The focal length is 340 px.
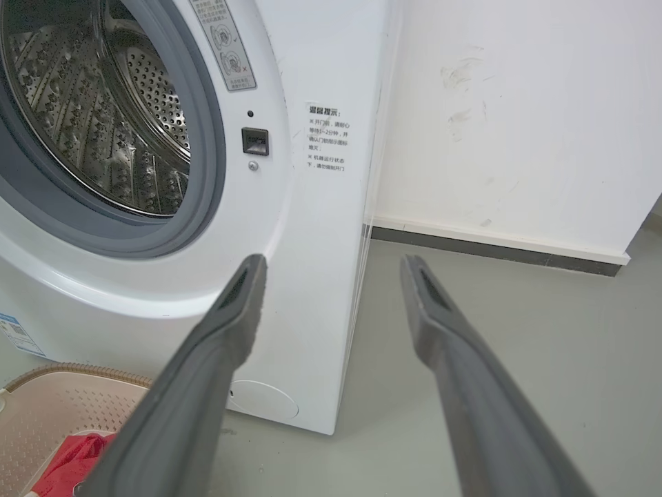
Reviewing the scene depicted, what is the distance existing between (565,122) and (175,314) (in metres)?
0.847

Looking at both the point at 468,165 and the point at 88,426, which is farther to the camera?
the point at 468,165

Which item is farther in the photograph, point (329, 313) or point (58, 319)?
point (58, 319)

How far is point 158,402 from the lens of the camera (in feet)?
0.202

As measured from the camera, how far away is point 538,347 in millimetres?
723

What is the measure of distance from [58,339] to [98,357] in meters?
0.072

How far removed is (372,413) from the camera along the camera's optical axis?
1.953 feet

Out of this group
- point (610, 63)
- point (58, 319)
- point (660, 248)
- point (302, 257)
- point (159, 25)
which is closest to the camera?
point (159, 25)

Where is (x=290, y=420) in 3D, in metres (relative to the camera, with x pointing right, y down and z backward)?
(-0.064, 0.269, -0.531)

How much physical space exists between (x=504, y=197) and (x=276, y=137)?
0.752 metres

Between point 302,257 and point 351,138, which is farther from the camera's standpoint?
point 302,257

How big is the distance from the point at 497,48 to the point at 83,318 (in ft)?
2.895

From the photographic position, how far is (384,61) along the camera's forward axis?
21.9cm

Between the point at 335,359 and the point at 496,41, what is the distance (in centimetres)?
68.7

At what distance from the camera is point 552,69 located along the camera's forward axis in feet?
2.203

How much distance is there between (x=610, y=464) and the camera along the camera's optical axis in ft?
1.752

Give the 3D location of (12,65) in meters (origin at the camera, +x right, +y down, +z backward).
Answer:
(-0.400, -0.230, -0.397)

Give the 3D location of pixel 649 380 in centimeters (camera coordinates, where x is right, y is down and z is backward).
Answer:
(64.1, 26.7, -66.1)

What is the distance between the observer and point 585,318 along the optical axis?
794 mm

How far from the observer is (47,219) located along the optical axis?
404 mm

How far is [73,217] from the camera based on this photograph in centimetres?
42.2

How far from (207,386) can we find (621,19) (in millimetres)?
899

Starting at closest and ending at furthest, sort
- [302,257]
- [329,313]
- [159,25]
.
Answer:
[159,25], [302,257], [329,313]
